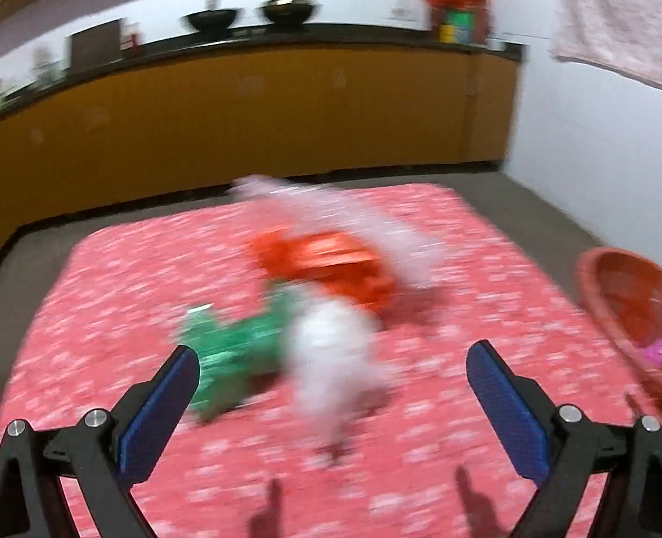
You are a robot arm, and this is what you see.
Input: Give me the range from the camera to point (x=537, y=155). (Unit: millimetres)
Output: 1549 millimetres
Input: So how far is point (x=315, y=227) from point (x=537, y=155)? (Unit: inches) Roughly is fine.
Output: 73 inches
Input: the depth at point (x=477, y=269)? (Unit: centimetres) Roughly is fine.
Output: 32 centimetres
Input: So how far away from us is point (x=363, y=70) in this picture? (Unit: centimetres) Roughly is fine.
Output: 135 centimetres
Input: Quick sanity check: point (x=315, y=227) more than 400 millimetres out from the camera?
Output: no
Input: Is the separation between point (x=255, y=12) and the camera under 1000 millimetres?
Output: no
